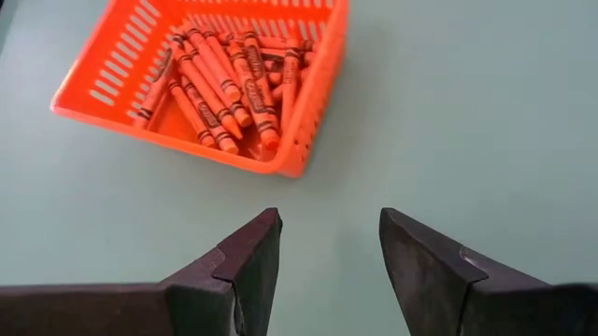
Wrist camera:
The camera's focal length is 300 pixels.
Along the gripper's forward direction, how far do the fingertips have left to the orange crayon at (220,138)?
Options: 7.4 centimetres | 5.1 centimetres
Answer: 7.4 centimetres
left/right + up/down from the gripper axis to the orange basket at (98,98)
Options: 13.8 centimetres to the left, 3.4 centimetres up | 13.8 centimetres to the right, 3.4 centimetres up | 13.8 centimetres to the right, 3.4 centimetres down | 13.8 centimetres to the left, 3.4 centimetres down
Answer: 13.8 centimetres to the left, 3.4 centimetres up
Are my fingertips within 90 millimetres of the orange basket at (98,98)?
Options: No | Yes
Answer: No
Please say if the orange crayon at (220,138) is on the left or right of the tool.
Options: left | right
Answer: left
